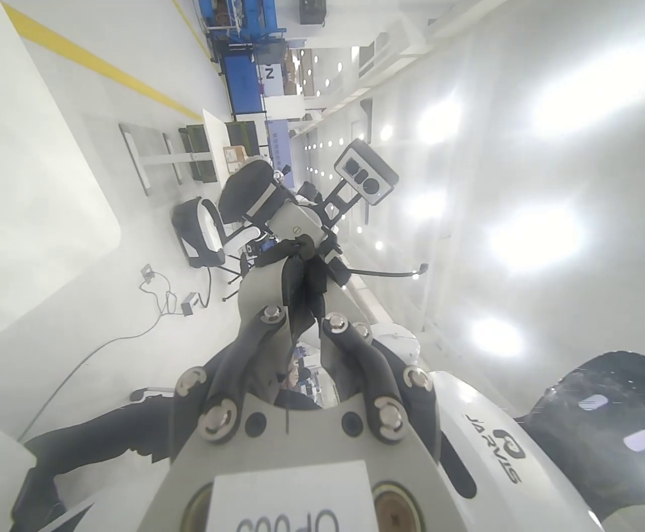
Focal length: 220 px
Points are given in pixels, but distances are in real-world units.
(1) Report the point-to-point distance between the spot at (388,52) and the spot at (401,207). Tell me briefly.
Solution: Around 2.98 meters.
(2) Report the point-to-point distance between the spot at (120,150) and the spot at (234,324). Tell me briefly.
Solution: Around 2.63 meters.
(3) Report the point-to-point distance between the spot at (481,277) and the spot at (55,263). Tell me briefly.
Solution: Around 4.89 meters.
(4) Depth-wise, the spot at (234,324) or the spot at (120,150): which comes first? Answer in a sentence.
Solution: That's the spot at (120,150).
